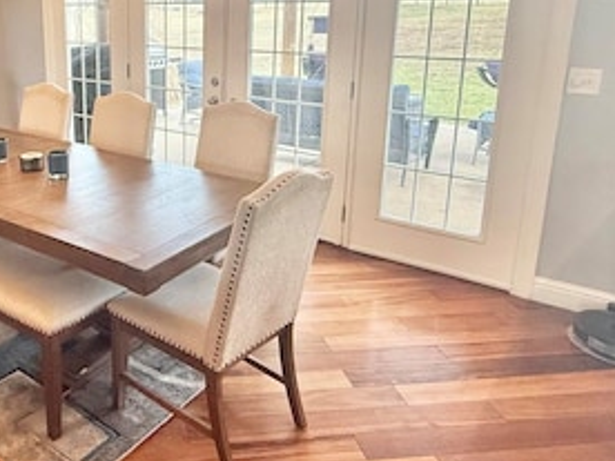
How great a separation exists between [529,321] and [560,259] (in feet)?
1.12

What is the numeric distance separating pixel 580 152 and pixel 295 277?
1641mm

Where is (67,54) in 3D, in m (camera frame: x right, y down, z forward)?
(-1.88, -1.38, 3.86)

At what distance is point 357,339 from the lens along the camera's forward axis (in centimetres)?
260

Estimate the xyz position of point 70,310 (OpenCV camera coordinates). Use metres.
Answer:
(-0.76, 0.26, 1.67)

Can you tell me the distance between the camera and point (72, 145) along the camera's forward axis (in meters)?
2.48

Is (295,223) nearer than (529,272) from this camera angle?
Yes

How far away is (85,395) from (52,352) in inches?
15.1

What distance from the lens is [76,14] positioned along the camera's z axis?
12.2 ft

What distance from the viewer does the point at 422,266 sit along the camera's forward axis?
328 cm

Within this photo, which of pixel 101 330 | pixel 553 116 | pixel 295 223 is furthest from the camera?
pixel 553 116

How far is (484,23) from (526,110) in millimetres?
445

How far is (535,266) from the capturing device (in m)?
3.04

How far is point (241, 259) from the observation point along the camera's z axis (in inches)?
57.6

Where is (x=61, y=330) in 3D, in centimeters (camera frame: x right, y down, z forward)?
(-77, 31, 164)

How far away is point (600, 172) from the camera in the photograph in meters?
2.80

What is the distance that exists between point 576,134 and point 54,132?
250 centimetres

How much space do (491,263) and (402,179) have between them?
576mm

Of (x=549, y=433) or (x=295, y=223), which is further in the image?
(x=549, y=433)

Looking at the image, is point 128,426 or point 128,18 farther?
point 128,18

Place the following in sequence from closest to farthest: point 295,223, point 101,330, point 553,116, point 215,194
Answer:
1. point 295,223
2. point 215,194
3. point 101,330
4. point 553,116

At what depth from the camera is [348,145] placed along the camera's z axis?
3.22m

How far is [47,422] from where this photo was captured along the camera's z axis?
176 centimetres
